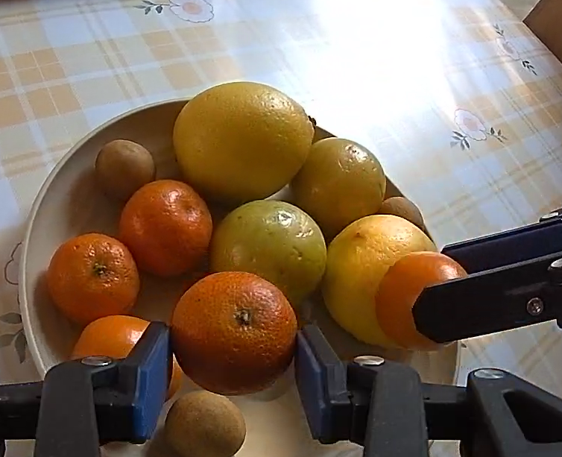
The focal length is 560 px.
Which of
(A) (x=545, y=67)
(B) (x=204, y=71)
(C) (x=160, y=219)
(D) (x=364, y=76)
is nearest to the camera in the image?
(C) (x=160, y=219)

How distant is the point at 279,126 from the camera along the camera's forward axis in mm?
236

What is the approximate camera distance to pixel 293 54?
35.6cm

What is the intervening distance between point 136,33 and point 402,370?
0.274m

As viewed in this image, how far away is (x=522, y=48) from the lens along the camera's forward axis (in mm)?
517

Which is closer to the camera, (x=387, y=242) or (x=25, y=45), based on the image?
(x=387, y=242)

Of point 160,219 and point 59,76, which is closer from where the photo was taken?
point 160,219

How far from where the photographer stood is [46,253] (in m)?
0.201

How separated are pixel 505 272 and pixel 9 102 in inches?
9.27

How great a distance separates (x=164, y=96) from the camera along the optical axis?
0.961ft

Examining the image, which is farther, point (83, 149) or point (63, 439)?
point (83, 149)

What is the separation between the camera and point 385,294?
20.5 centimetres

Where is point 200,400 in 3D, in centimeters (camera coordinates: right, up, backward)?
(-2.7, -6.0, -18.7)

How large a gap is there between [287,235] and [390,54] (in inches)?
9.53

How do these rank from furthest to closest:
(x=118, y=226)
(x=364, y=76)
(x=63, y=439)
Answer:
(x=364, y=76)
(x=118, y=226)
(x=63, y=439)

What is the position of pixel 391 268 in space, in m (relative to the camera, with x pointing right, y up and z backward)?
(0.042, -0.015, -0.210)

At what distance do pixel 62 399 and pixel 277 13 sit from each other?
0.343 m

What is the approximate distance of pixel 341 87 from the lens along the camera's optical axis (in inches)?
14.02

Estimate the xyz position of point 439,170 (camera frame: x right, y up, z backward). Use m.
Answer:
(0.103, 0.037, -0.352)

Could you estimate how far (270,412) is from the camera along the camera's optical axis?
22.0cm

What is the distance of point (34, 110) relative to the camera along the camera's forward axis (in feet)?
0.831

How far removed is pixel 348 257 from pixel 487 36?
376 millimetres

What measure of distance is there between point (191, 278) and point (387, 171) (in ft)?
0.511
